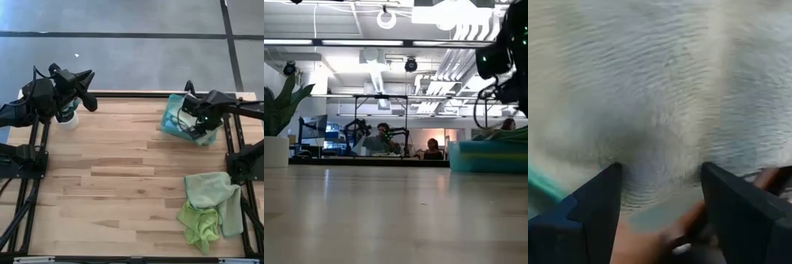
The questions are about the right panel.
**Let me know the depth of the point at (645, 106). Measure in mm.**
113 mm.

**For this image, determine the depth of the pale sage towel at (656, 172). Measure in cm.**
Roughly 11.8 cm from the viewpoint.

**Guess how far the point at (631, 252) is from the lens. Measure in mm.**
It's 238 mm away.

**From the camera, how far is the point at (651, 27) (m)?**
Roughly 0.104 m from the viewpoint.

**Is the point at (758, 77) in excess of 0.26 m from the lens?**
no

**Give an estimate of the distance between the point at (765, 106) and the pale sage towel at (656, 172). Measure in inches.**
Just about 2.5 in.

